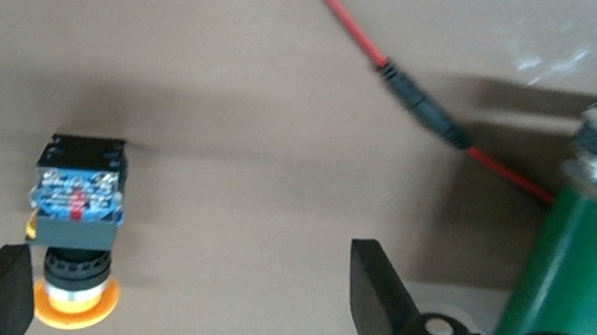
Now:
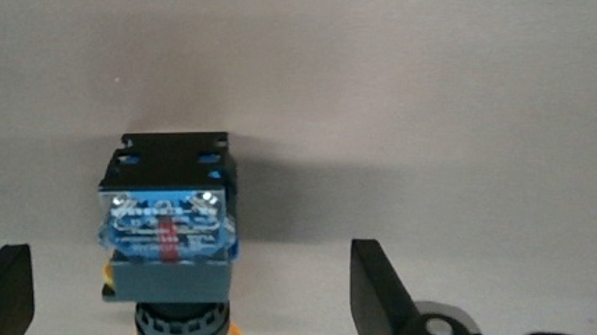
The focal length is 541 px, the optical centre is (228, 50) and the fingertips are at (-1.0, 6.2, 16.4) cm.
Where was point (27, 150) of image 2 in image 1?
out of view
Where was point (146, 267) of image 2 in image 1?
[60, 222]
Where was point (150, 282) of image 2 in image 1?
[61, 233]
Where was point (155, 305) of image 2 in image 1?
[61, 249]
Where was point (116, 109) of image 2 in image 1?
[49, 117]
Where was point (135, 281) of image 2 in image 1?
[50, 231]
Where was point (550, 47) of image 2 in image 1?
[329, 109]
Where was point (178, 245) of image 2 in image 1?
[83, 208]
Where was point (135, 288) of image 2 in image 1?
[49, 236]
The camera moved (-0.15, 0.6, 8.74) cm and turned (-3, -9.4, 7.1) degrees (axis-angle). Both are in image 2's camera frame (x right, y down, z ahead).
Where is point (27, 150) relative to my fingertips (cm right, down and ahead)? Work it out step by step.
Same point in image 1: out of view, so can't triangulate
Depth ≈ 16.6 cm
Right of the camera = (x - centre x) × depth / focal length = (27 - 228) × 16.6 / 541 = -6.2 cm
Down from the camera = (y - centre y) × depth / focal length = (150 - 50) × 16.6 / 541 = 3.1 cm
From the fingertips = (right, down, depth) - fingertips = (-6.2, 3.1, 16.6) - (-1.0, 6.2, 16.4) = (-5.2, -3.1, 0.2) cm
Between the fingers? no
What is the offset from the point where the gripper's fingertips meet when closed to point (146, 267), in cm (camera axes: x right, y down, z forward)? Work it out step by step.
Same point in image 1: (60, 222)
Lens distortion: small
With the camera's turn undone = (60, 222) rotated by (3, 9.4, -7.1) degrees = (174, 199)
Shift in y = 199 - 267 = -68 px
Pixels from centre = 199 - 50 = 149 px
Depth = (focal length × move down - pixels from centre × move ahead) / shift = (541 × 0.6 - 149 × 8.74) / (-68) = (324.6 - 1302.26) / (-68) = -977.66 / (-68) = 14.4 cm
Right of the camera = (x - centre x) × depth / focal length = (146 - 228) × 14.4 / 541 = -2.2 cm
Down from the camera = (y - centre y) × depth / focal length = (267 - 50) × 14.4 / 541 = 5.8 cm
From the fingertips = (right, down, depth) - fingertips = (-2.2, 5.8, 14.4) - (-1.0, 6.2, 16.4) = (-1.2, -0.4, -2.0) cm
Between the fingers? yes
